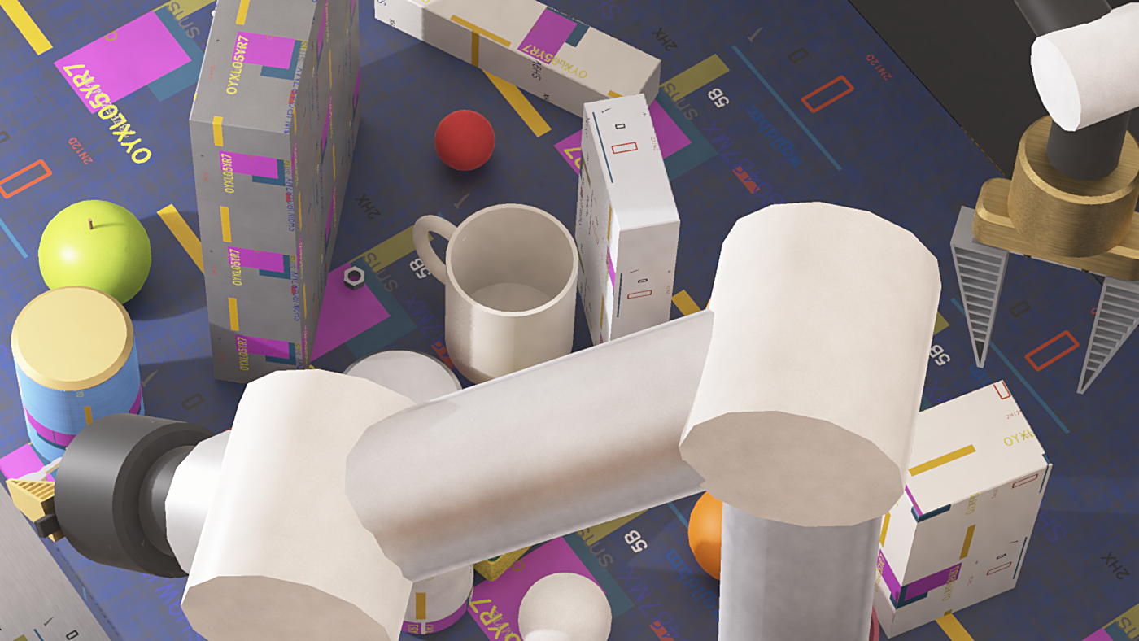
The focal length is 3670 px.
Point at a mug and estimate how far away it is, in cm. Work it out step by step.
Location: (504, 288)
Edges: (445, 302), (577, 260)
Size in pixels = sqrt((577 - 445)^2 + (302 - 260)^2) = 139 px
Real size ≈ 8.7 cm
Distance = focal length * real size / size in pixels = 3670 * 8.7 / 139 = 229.7 cm
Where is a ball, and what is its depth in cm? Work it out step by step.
Location: (565, 610)
Edges: (520, 606), (609, 606)
Size in pixels = 609 - 520 = 89 px
Real size ≈ 5.4 cm
Distance = focal length * real size / size in pixels = 3670 * 5.4 / 89 = 222.7 cm
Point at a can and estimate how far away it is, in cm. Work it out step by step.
Location: (74, 364)
Edges: (19, 381), (137, 359)
Size in pixels = sqrt((137 - 19)^2 + (381 - 359)^2) = 120 px
Real size ≈ 7.2 cm
Distance = focal length * real size / size in pixels = 3670 * 7.2 / 120 = 220.2 cm
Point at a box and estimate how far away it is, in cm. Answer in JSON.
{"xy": [960, 510], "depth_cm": 214.2}
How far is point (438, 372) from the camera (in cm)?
230.8
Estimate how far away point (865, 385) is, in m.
1.624
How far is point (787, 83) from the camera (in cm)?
247.2
